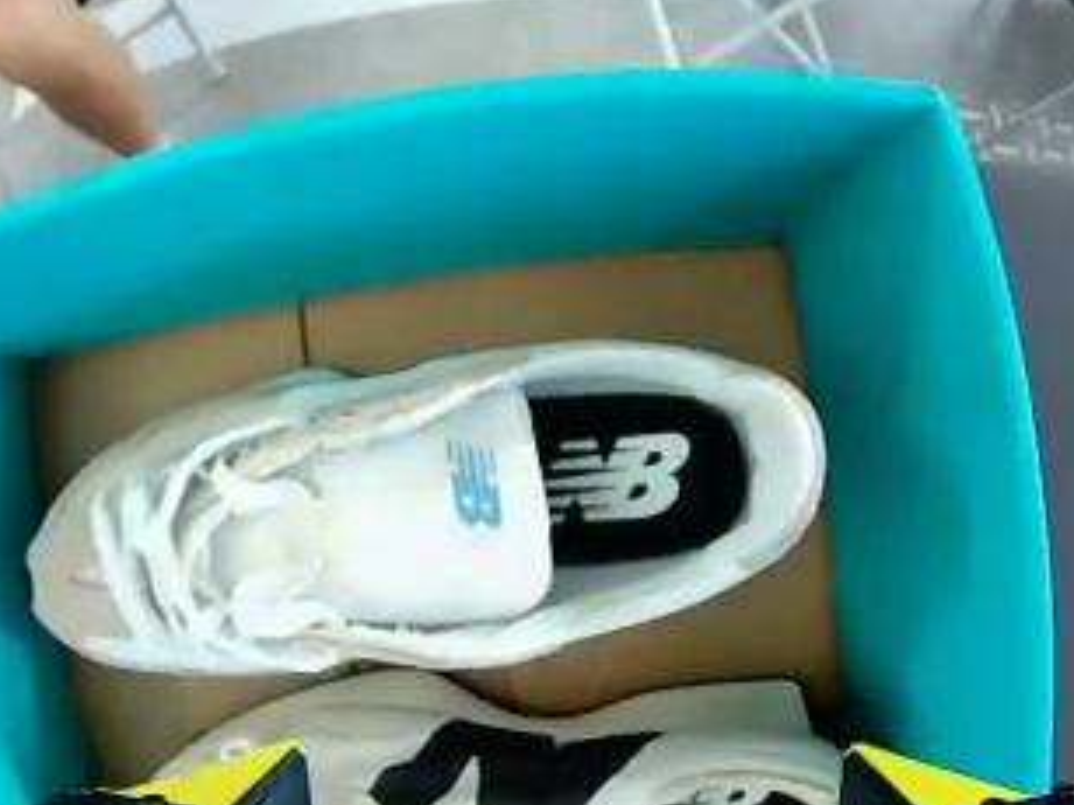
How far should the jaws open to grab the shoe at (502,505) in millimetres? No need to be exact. 82 mm.
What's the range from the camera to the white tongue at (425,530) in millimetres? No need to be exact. 197 mm.
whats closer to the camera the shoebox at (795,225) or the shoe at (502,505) The shoe.
